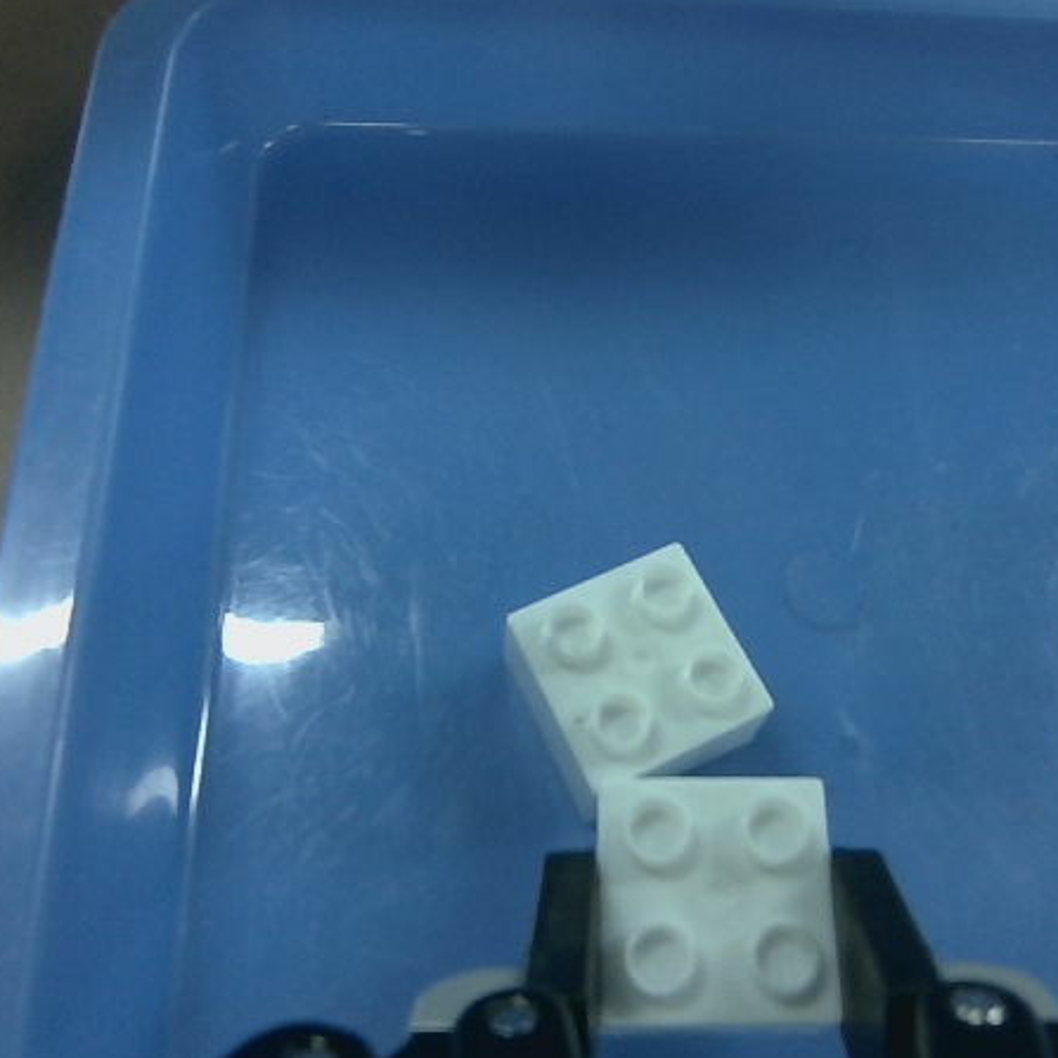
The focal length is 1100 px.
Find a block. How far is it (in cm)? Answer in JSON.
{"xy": [718, 938], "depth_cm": 14.2}
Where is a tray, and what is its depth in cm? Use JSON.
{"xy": [945, 299], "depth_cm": 24.1}
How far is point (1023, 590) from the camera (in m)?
0.21
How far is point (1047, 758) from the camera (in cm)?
19.4
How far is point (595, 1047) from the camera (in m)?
0.11
